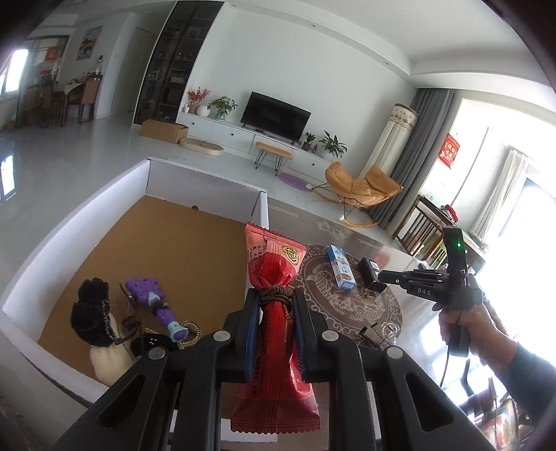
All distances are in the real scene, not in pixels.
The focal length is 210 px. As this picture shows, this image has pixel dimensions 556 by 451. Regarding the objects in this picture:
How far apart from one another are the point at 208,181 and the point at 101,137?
2890mm

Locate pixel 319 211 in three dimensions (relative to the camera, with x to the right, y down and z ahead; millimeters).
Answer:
(518, -325, 2273)

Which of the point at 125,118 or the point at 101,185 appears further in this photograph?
the point at 125,118

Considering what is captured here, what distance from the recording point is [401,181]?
96.66 inches

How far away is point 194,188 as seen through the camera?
0.494m

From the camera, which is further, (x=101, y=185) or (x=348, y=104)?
(x=348, y=104)

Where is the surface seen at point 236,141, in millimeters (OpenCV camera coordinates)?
(-501, -1385, 2718)

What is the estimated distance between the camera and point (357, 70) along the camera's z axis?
7.218ft

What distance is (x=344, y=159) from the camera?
2.948m

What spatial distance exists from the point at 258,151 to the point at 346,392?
3.025 meters

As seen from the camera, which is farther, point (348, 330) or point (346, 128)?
point (346, 128)

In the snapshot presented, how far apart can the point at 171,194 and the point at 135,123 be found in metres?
3.281

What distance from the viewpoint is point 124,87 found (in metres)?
2.487

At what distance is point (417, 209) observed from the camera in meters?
2.271

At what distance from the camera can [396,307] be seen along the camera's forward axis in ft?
1.713

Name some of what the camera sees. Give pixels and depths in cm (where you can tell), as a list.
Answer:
- black-and-cream pouch [95,323]
- white box [204,173]: 47.7 cm
- bead string [192,328]
- red snack packet [274,312]: 10.4 cm
- clip [382,334]: 41.7 cm
- purple toy [153,302]: 25.6 cm

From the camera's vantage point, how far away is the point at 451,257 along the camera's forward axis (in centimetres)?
21.3

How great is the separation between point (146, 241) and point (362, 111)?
3.300 m
